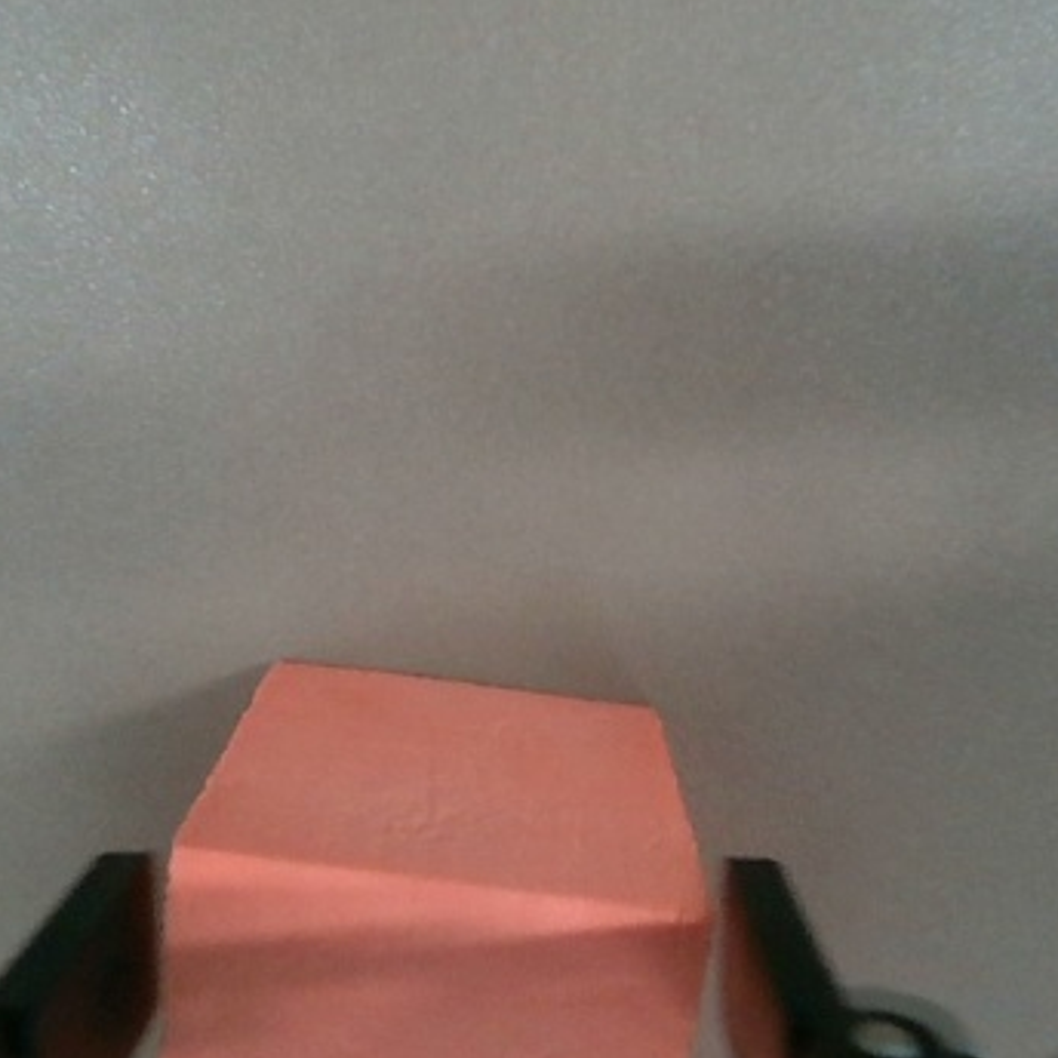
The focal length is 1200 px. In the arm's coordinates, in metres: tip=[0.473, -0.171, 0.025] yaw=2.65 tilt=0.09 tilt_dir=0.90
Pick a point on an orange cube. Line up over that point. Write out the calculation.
Orange cube: pixel (438, 976)
Where the gripper would land: (436, 943)
Error right in the image ≈ 0.003 m
Error up in the image ≈ 0.013 m (measured in the arm's xy plane; from this camera angle, the point appears below the landing spot)
Image right, in the arm's axes = (cos(yaw), sin(yaw)) = (cos(2.65), sin(2.65)) = (-0.882, 0.472)
Image up, in the arm's axes = (-sin(yaw), cos(yaw)) = (-0.472, -0.882)
Move = error right × image right + error up × image up = 0.003 × (-0.882, 0.472) + 0.013 × (-0.472, -0.882) = (-0.009, -0.010) m
Target = tip + move = (0.473, -0.171) + (-0.009, -0.010) = (0.464, -0.181) m
Distance to move = √((-0.009)² + (-0.010)²) = 0.013 m
Lined up already (within 0.02 m)? 0.013 < 0.02, so yes
